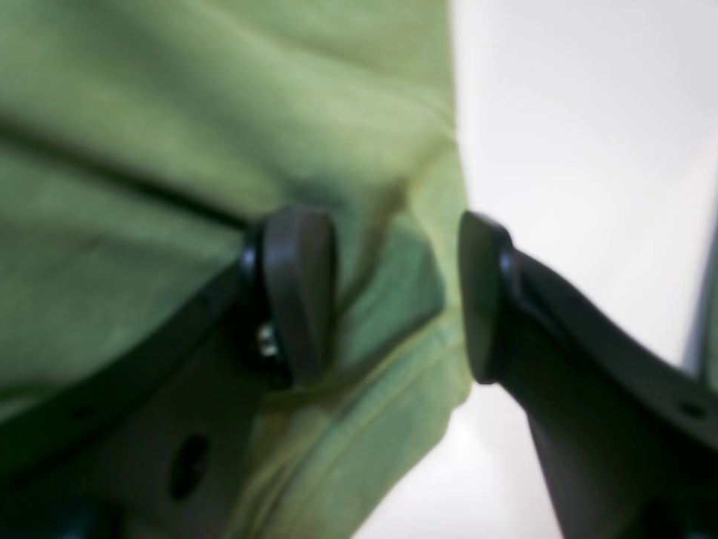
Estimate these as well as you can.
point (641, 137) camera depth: 16.8 centimeters
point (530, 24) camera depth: 14.6 centimeters
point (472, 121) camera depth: 13.3 centimeters
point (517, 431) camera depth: 14.1 centimeters
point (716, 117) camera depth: 19.0 centimeters
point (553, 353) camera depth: 6.9 centimeters
